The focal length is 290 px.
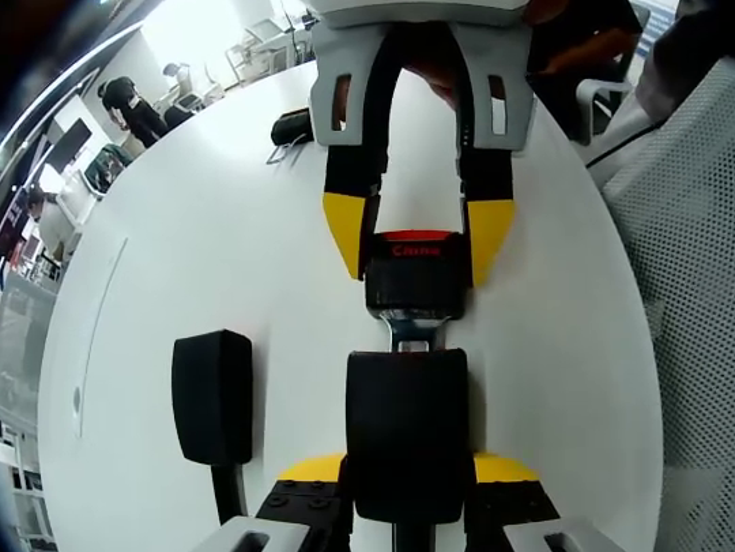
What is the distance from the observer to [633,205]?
0.136 metres

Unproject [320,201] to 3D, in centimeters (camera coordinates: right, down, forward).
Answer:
(-3.6, -5.6, 21.0)

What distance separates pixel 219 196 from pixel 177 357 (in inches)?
7.20

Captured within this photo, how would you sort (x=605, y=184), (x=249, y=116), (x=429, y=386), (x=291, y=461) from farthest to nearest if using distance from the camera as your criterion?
1. (x=249, y=116)
2. (x=605, y=184)
3. (x=291, y=461)
4. (x=429, y=386)

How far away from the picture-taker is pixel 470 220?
0.119 meters

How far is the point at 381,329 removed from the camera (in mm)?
148

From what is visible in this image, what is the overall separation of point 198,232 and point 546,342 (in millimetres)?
294

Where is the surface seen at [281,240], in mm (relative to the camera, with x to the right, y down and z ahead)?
(-62, -26, 201)

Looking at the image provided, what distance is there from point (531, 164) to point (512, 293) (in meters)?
0.114

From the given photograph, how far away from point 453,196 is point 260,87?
0.517m

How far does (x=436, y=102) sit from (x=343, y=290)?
0.221 meters

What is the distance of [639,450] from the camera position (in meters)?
0.075

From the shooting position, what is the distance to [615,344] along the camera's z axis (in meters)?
0.107

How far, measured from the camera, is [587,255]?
0.446ft

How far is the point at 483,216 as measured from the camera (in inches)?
4.62

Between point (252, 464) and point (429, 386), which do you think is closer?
point (429, 386)

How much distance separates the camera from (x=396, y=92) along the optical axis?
11.19 inches

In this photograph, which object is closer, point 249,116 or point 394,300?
point 394,300

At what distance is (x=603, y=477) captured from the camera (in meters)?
0.077

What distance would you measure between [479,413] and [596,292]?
0.096m

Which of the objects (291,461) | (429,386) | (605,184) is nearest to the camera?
(429,386)

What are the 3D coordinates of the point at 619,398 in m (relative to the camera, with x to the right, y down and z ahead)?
(0.125, 0.058, 0.093)
